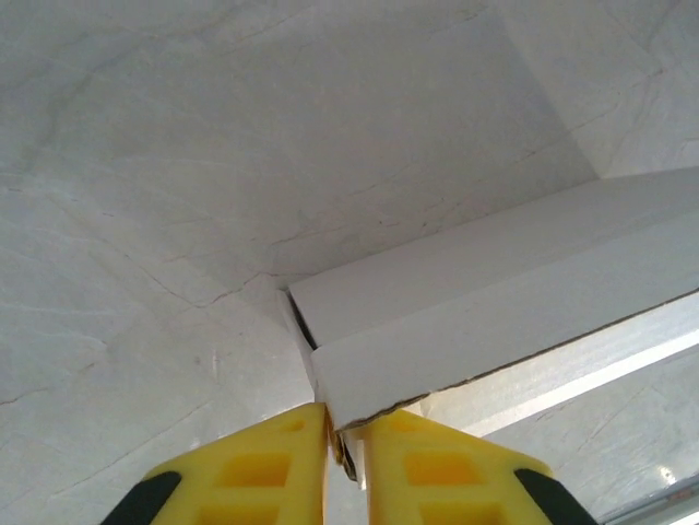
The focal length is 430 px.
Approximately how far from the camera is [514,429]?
26.7 cm

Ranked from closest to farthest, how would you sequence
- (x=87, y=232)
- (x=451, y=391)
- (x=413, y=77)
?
(x=451, y=391) → (x=87, y=232) → (x=413, y=77)

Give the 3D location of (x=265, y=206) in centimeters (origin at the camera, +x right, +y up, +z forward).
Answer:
(-3.9, 2.9, 21.6)

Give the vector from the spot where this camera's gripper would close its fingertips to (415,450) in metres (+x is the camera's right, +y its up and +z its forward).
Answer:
(0.011, 0.005, -0.022)

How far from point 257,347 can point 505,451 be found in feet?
0.564

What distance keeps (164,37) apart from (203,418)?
0.614 ft

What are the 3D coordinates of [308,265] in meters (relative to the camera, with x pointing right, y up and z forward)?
(-0.018, -0.001, 0.224)

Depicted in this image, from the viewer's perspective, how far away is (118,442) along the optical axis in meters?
0.217

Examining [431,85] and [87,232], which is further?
[431,85]

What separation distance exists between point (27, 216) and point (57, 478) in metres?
0.131

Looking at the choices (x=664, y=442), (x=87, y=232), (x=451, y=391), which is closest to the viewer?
(x=451, y=391)

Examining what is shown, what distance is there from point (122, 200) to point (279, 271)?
0.081 metres

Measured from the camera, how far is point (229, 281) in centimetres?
21.7

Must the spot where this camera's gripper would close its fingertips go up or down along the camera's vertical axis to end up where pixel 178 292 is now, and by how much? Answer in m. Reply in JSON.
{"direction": "up", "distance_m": 0.021}

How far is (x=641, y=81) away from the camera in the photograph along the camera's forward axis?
0.823 feet

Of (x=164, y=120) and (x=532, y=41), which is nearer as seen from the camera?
(x=164, y=120)

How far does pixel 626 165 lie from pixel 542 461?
192mm

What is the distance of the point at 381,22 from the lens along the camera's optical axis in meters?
0.215

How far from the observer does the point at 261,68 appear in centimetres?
20.6

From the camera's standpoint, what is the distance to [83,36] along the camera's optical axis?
188 millimetres

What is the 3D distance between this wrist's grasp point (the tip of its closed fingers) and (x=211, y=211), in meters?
0.148

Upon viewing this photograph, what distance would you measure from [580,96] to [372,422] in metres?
0.244

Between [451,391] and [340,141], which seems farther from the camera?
[340,141]

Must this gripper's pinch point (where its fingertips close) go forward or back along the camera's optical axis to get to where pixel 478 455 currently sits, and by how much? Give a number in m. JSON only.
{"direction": "back", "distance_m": 0.025}

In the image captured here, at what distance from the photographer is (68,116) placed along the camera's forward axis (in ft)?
0.629

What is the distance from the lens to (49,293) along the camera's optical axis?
0.657 feet

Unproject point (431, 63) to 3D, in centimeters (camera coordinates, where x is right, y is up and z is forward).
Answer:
(4.6, 10.4, 22.3)
